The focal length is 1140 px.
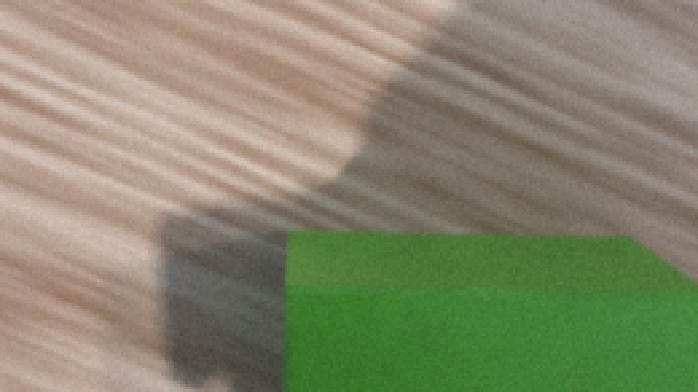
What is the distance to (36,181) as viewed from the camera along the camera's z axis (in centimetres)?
21.1

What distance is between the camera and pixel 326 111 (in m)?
0.211

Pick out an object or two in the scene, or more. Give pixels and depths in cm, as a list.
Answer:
- block [489, 371]: 17.2 cm

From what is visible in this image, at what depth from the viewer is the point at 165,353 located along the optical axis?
0.217 m

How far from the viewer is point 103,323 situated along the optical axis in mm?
216

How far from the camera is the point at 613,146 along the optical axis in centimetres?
21.4

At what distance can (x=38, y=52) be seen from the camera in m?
0.208

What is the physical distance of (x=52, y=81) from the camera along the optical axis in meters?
0.209
